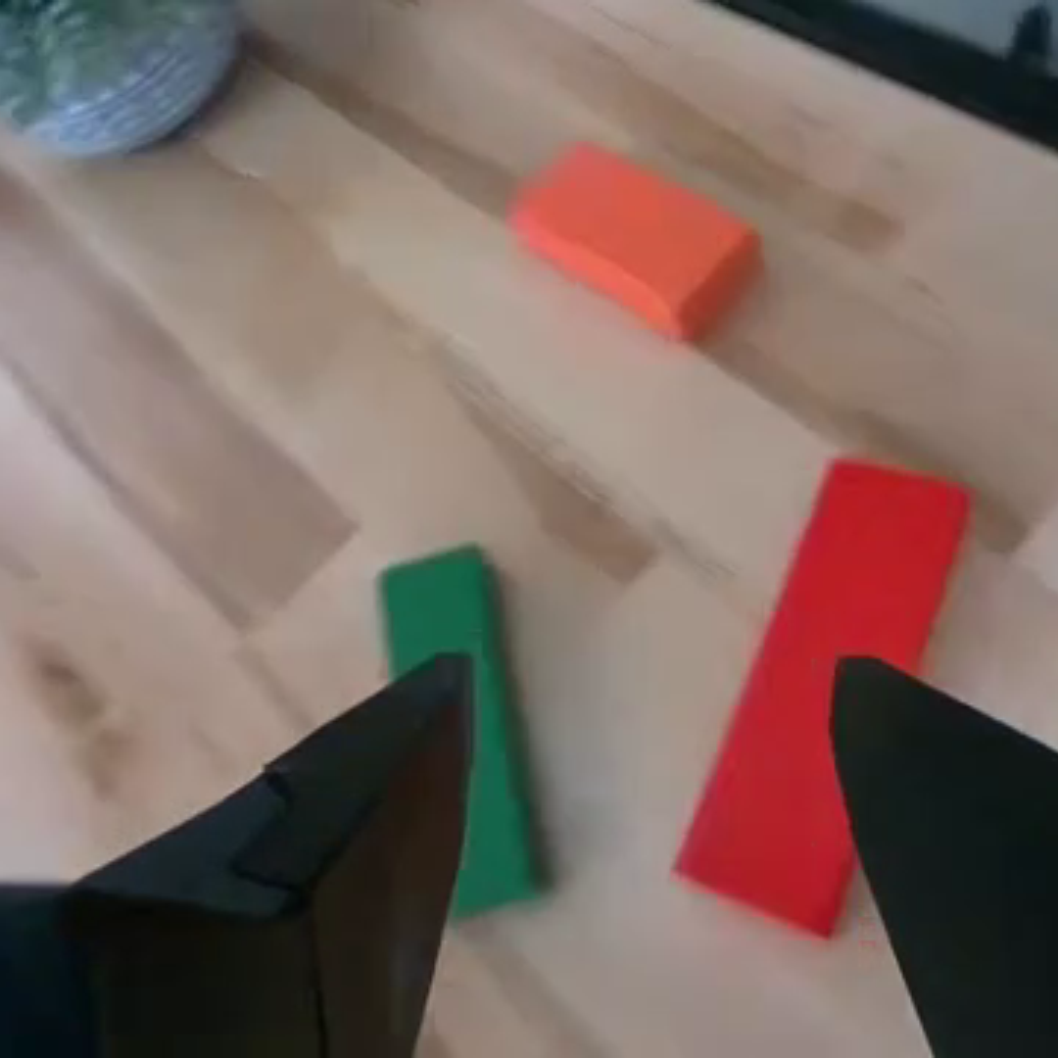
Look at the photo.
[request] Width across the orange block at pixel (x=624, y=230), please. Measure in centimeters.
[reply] 3.1 cm
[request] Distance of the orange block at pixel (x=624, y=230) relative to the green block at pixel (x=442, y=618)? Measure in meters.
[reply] 0.105 m
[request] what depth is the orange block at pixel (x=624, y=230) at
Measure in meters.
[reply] 0.232 m
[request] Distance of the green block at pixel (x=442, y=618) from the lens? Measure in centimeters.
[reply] 20.4 cm
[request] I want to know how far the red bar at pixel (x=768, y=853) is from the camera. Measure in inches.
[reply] 6.5 in
